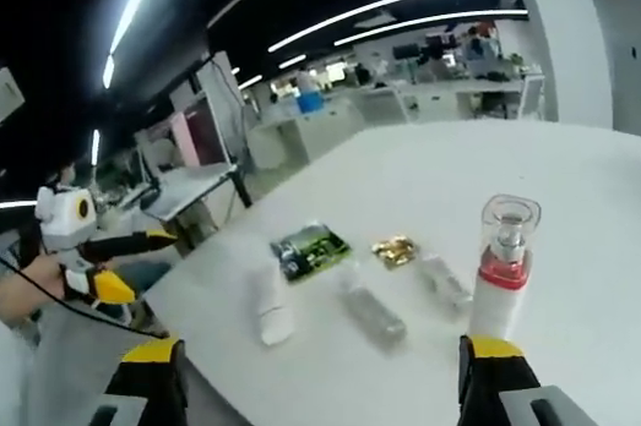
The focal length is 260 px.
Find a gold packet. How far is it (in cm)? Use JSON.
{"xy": [395, 251], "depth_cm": 38.9}
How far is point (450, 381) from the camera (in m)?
0.20
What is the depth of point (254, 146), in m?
3.81
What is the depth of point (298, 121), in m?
3.01
